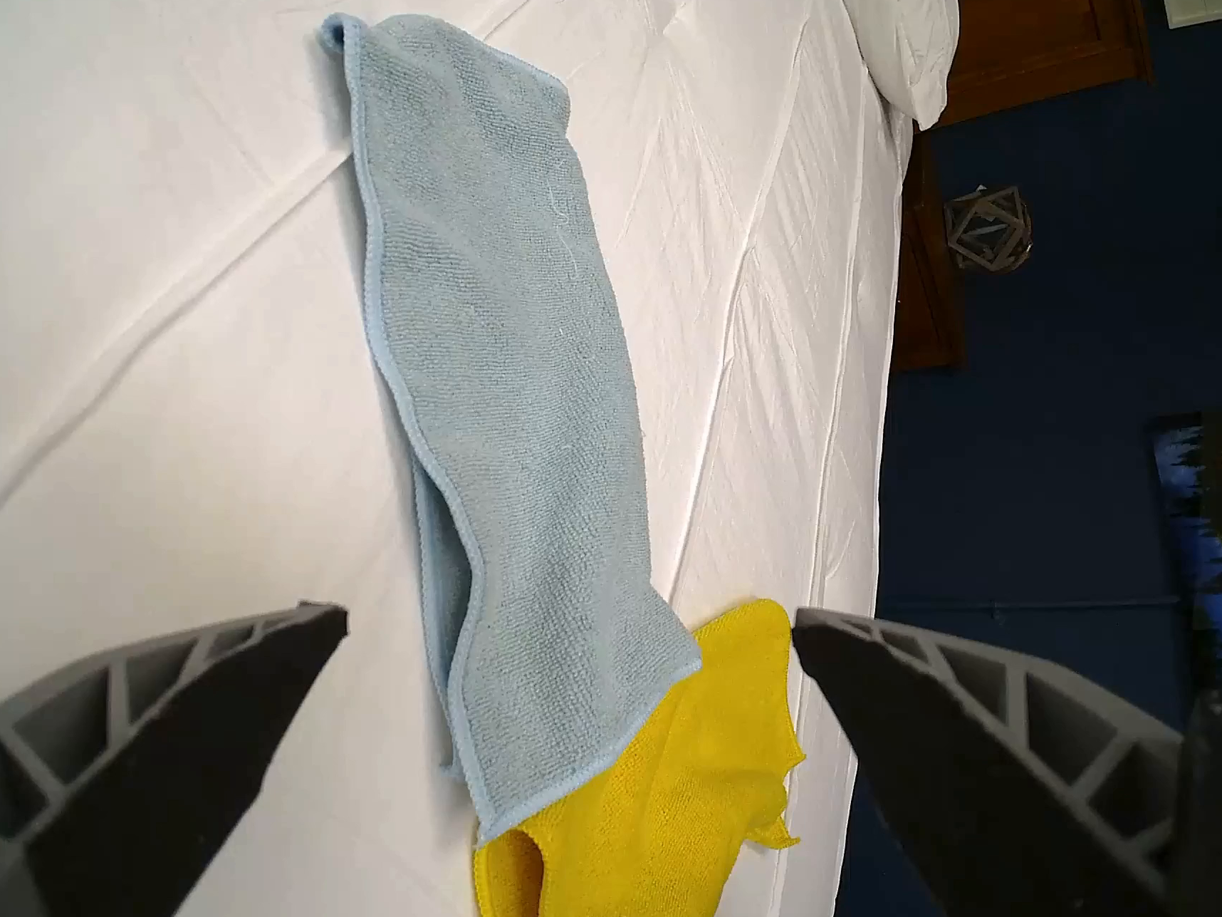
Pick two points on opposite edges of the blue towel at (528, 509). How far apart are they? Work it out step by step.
Physical size ~ 27.2 cm
Endpoints: (413, 16), (591, 777)
Apparent size = sqrt((591 - 413)**2 + (777 - 16)**2) = 782 px
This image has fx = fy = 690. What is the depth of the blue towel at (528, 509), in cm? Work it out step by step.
Depth = focal length * physical size / apparent size = 690 * 27.2 / 782 = 24.0 cm
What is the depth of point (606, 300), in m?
0.316
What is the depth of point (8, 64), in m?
0.124
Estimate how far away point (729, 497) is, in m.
0.431
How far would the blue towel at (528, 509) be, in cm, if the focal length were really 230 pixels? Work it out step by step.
Depth = focal length * physical size / apparent size = 230 * 27.2 / 782 = 8.0 cm
